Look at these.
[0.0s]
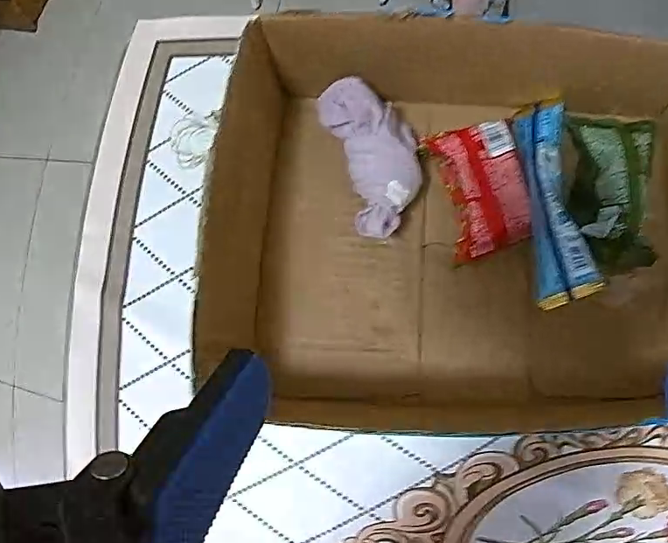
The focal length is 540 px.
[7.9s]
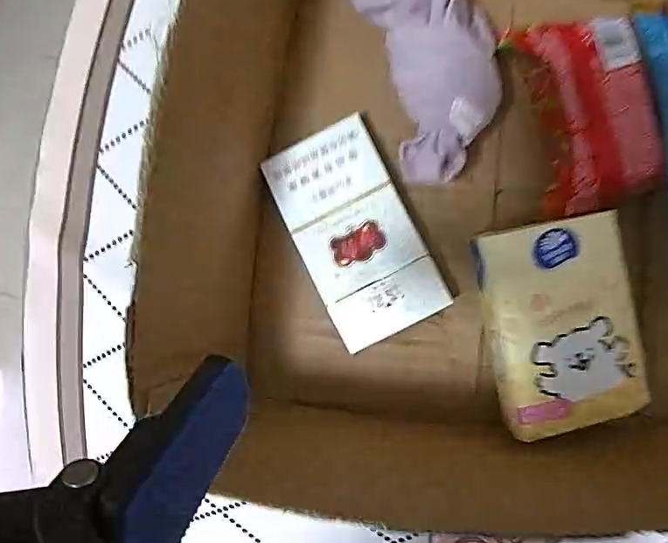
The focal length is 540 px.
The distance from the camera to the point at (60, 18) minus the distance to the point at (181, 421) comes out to 108.8 cm.
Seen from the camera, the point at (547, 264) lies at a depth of 21.3 cm.
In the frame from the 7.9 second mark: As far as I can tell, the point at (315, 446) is 22.2 cm from the camera.
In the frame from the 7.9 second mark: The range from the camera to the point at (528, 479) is 19.2 cm.
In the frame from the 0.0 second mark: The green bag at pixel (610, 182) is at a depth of 34.0 cm.
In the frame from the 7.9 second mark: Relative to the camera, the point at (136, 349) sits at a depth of 18.1 cm.
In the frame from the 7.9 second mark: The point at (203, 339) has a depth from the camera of 23.3 cm.
